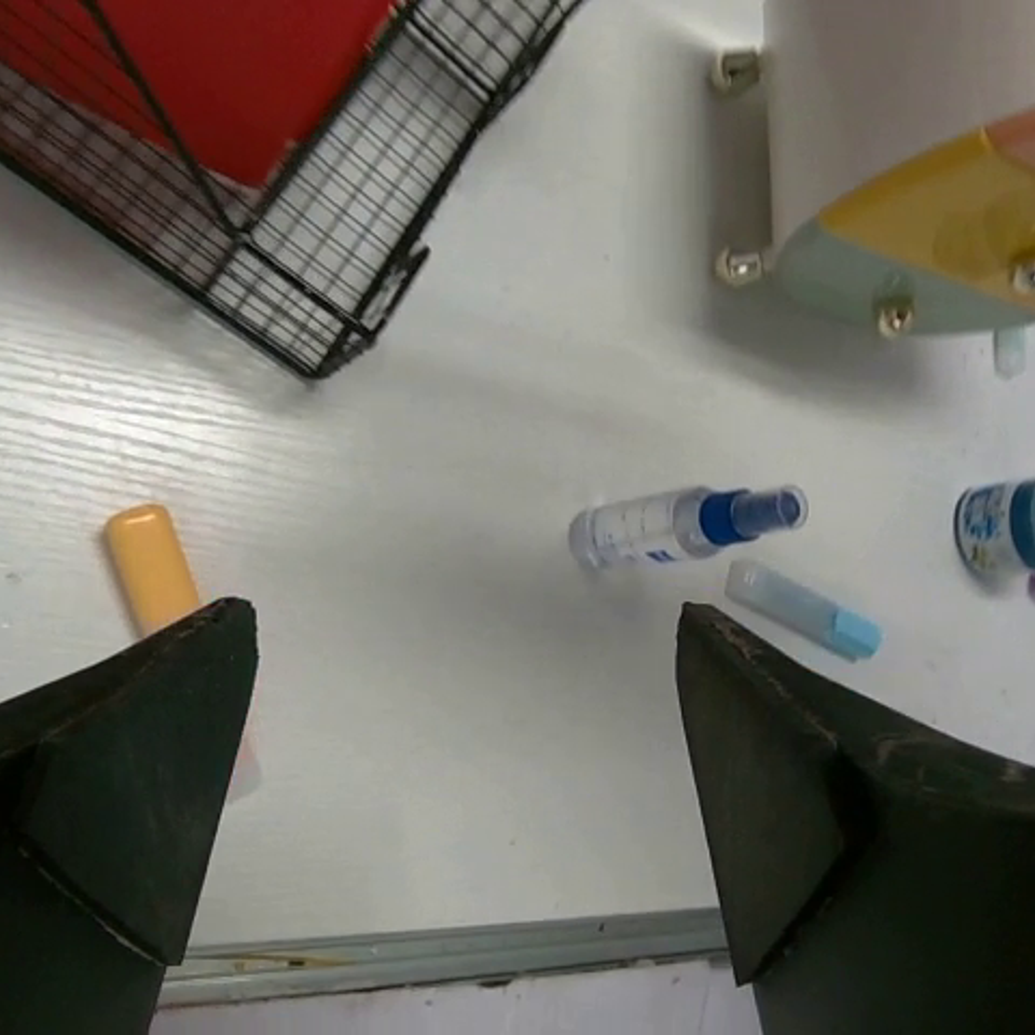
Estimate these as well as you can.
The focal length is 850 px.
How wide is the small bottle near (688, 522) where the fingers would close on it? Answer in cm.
The width of the small bottle near (688, 522) is 2.9 centimeters.

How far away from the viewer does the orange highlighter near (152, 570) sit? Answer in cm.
The camera sees the orange highlighter near (152, 570) at a depth of 31.5 centimeters.

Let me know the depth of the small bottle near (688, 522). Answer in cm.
The distance from the camera to the small bottle near (688, 522) is 35.7 centimeters.

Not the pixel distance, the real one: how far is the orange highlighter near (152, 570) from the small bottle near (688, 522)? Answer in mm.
Measured point to point, the orange highlighter near (152, 570) and the small bottle near (688, 522) are 215 millimeters apart.

